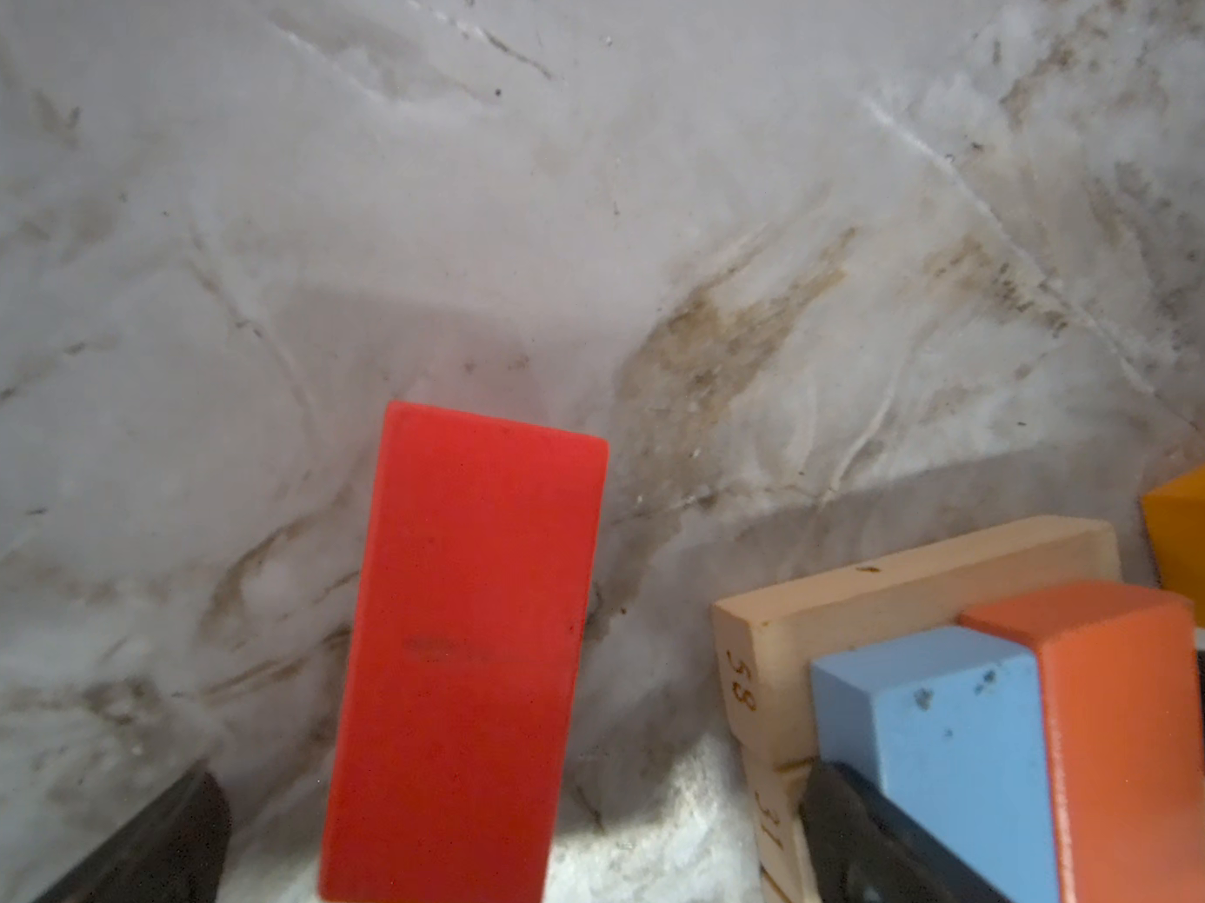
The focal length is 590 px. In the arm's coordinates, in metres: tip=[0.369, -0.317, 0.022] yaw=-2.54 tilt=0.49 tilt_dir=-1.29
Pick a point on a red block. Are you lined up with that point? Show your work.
Red block: pixel (486, 492)
Spot straight below the gripper: (519, 812)
Gap right in the image ~ -0.007 m
Gap up in the image ~ 0.048 m
Image right, in the arm's axes = (cos(yaw), sin(yaw)) = (cos(-2.54), sin(-2.54)) = (-0.824, -0.566)
Image up, in the arm's axes = (-sin(yaw), cos(yaw)) = (0.566, -0.824)
Move = gap right * image right + gap up * image up = -0.007 * (-0.824, -0.566) + 0.048 * (0.566, -0.824) = (0.033, -0.036) m
Target = tip + move = (0.369, -0.317) + (0.033, -0.036) = (0.402, -0.353) m
Length of the move = sqrt(0.033**2 + (-0.036)**2) = 0.049 m
Lined up (within 0.02 m)? 0.049 >= 0.02, so no
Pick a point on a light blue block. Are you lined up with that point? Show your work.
Light blue block: pixel (926, 705)
Spot straight below the gripper: (519, 812)
Gap right in the image ~ 0.060 m
Gap up in the image ~ 0.017 m
Image right, in the arm's axes = (cos(yaw), sin(yaw)) = (cos(-2.54), sin(-2.54)) = (-0.824, -0.566)
Image up, in the arm's axes = (-sin(yaw), cos(yaw)) = (0.566, -0.824)
Move = gap right * image right + gap up * image up = 0.060 * (-0.824, -0.566) + 0.017 * (0.566, -0.824) = (-0.040, -0.048) m
Target = tip + move = (0.369, -0.317) + (-0.040, -0.048) = (0.329, -0.365) m
Length of the move = sqrt((-0.040)**2 + (-0.048)**2) = 0.062 m
Lined up (within 0.02 m)? 0.062 >= 0.02, so no
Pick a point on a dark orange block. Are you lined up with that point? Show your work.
Dark orange block: pixel (1112, 636)
Spot straight below the gripper: (519, 812)
Gap right in the image ~ 0.094 m
Gap up in the image ~ 0.025 m
Image right, in the arm's axes = (cos(yaw), sin(yaw)) = (cos(-2.54), sin(-2.54)) = (-0.824, -0.566)
Image up, in the arm's axes = (-sin(yaw), cos(yaw)) = (0.566, -0.824)
Move = gap right * image right + gap up * image up = 0.094 * (-0.824, -0.566) + 0.025 * (0.566, -0.824) = (-0.063, -0.074) m
Target = tip + move = (0.369, -0.317) + (-0.063, -0.074) = (0.306, -0.391) m
Length of the move = sqrt((-0.063)**2 + (-0.074)**2) = 0.097 m
Lined up (within 0.02 m)? 0.097 >= 0.02, so no
